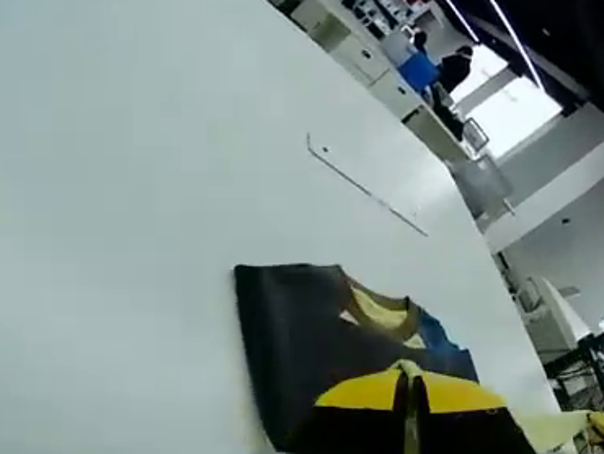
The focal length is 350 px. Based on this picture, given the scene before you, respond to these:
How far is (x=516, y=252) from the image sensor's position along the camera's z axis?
4.492 metres

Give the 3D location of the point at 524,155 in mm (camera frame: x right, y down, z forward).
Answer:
(2921, -988, 3840)

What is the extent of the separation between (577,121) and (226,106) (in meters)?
4.844

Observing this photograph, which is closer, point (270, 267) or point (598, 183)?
point (270, 267)

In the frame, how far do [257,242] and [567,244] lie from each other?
5268 mm

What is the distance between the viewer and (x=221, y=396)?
192mm

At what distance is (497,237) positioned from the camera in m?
4.041

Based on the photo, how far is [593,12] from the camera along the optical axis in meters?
1.965

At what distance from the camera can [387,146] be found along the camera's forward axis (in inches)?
30.82

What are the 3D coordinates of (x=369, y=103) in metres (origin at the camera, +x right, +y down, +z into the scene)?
(0.178, -0.350, 0.922)

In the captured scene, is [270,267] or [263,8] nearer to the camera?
[270,267]

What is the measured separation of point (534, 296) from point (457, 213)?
2413 millimetres

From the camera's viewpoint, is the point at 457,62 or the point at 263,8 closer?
the point at 263,8

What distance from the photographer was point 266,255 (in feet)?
0.978

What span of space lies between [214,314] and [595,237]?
17.587ft

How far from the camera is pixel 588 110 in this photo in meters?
3.225

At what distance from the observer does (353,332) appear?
298 mm
